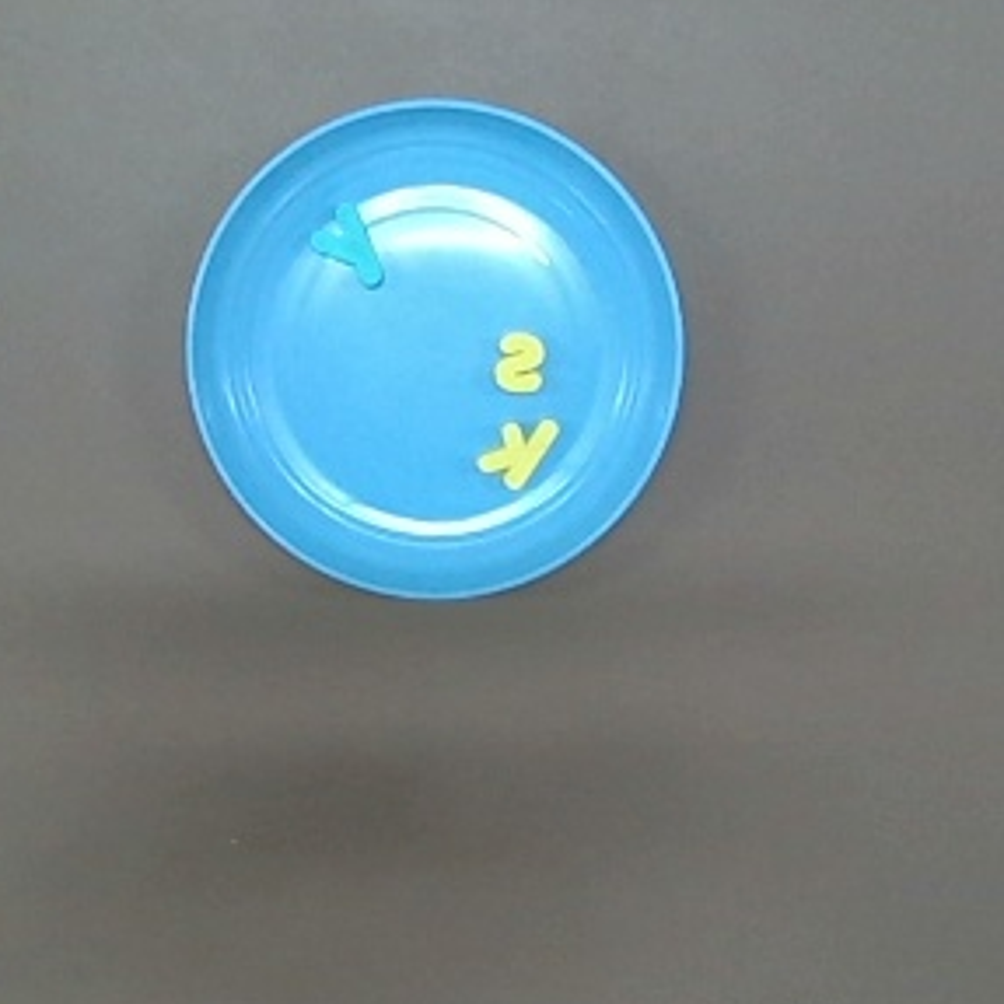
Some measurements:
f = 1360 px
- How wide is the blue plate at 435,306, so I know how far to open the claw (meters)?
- 0.195 m, roughly.
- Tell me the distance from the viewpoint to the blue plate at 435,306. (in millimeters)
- I'd say 553 mm.
